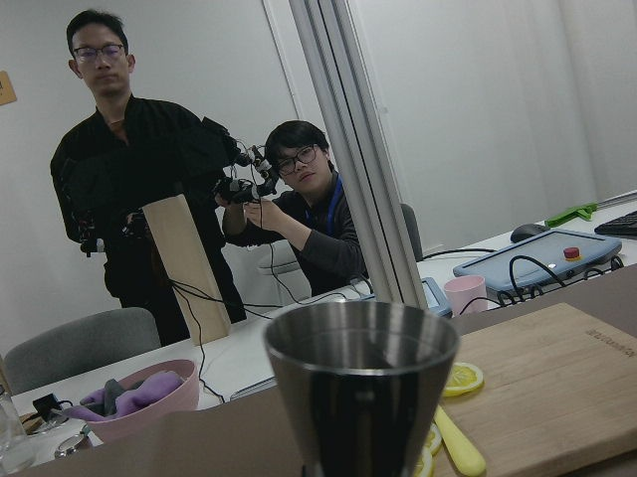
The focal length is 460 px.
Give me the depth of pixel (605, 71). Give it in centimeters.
approximately 211.7 centimeters
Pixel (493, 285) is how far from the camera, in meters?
approximately 0.945 meters
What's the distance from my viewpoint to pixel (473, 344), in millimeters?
approximately 554 millimeters
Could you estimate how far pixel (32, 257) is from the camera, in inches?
approximately 92.3 inches
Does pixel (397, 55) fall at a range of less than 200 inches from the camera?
yes
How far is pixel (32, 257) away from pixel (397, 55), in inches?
approximately 84.9 inches
